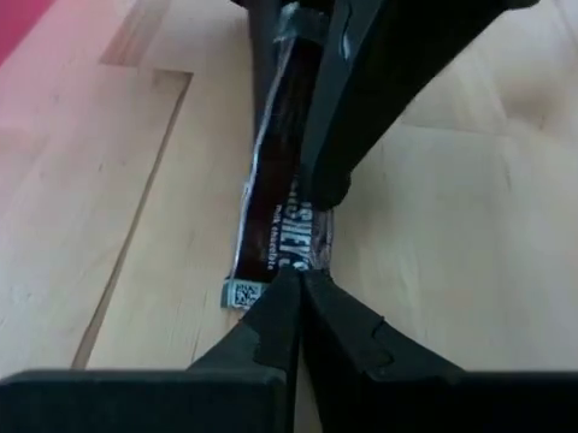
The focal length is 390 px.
Looking through the camera, pixel column 508, row 344 is about 0.102 meters away.
From the lens, pixel column 564, row 117 is about 0.154 meters away.
The camera is separated from pixel column 526, row 140 by 0.145 meters.
Pixel column 53, row 232 sits 0.108 meters from the camera.
